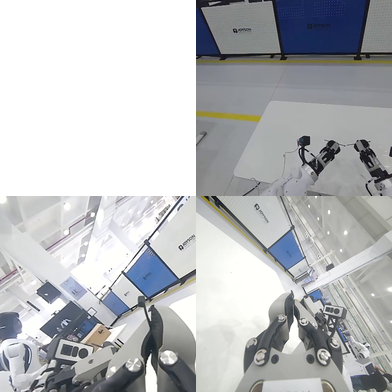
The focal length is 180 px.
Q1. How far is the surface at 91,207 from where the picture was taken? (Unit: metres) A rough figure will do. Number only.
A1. 6.1

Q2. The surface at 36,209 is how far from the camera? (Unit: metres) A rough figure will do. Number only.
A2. 5.1

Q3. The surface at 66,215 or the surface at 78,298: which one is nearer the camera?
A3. surface at 78,298

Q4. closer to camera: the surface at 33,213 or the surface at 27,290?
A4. surface at 33,213

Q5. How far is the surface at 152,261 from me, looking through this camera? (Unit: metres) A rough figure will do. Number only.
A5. 3.3

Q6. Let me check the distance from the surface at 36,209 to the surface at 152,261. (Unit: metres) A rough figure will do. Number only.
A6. 3.3

